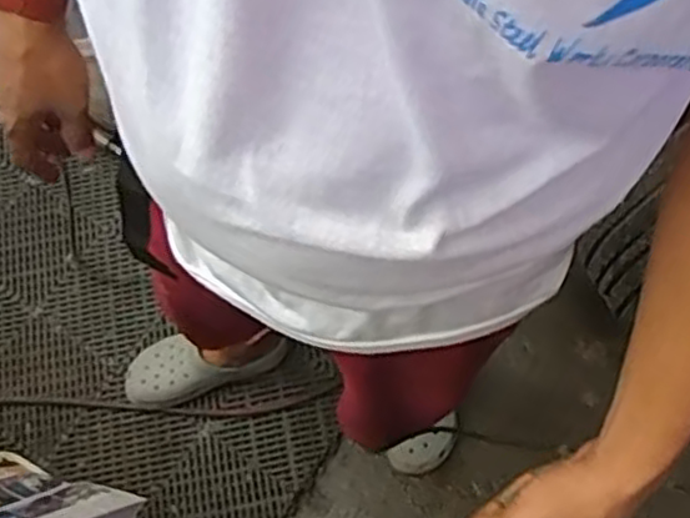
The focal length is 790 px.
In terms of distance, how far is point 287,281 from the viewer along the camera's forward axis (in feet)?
1.43

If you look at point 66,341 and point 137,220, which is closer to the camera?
point 137,220

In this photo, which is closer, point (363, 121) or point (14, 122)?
point (363, 121)

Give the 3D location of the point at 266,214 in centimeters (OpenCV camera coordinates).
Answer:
(-3.7, -2.1, 37.7)

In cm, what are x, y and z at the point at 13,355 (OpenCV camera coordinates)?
(-60.3, 17.6, 145.3)

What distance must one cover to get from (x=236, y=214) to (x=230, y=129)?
0.06 m

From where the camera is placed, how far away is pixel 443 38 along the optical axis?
0.29m

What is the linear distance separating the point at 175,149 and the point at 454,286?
178mm

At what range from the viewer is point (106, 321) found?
1.47m

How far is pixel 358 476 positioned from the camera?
1.33m

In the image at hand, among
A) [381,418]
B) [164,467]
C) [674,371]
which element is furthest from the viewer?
[164,467]

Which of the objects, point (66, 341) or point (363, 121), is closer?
point (363, 121)

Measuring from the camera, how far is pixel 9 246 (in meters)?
1.54

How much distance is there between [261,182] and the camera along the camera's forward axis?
366 millimetres

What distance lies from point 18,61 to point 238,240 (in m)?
0.28

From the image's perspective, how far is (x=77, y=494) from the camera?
3.508 ft

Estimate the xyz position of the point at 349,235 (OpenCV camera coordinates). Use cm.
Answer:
(0.2, -1.1, 38.2)

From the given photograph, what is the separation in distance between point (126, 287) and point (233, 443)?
0.37 metres

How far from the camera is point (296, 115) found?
0.33 meters

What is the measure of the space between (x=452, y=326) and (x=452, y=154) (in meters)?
0.24

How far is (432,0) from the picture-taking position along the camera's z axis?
27.1 centimetres

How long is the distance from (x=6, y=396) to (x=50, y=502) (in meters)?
0.45

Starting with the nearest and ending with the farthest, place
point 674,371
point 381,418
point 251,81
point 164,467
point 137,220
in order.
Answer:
point 251,81 → point 674,371 → point 137,220 → point 381,418 → point 164,467
